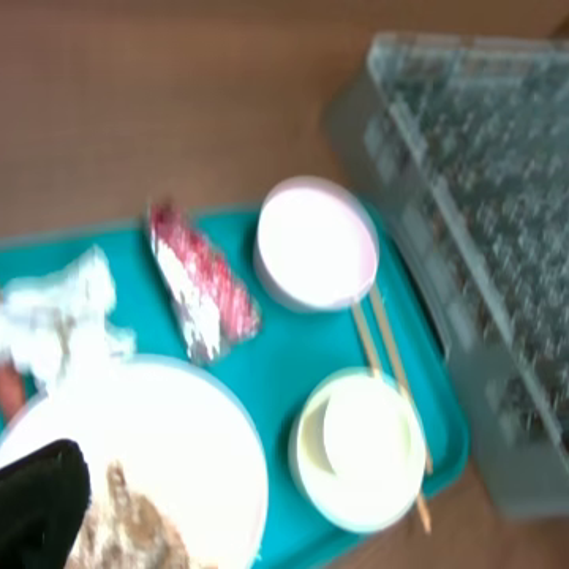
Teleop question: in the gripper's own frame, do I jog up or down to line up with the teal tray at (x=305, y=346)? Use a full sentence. For pointing at the teal tray at (x=305, y=346), the required vertical shift in the gripper's own frame is down.
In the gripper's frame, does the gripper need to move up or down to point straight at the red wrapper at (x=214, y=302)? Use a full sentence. For pointing at the red wrapper at (x=214, y=302), the required vertical shift in gripper coordinates is down.
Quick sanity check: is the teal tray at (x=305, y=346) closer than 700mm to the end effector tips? Yes
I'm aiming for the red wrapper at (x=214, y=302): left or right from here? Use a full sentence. From the hand's current position, the red wrapper at (x=214, y=302) is to the left.
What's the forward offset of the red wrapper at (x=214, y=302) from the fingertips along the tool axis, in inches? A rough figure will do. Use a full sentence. Counting only the direction the gripper points, the red wrapper at (x=214, y=302) is ahead of the jaw tips by 11in.
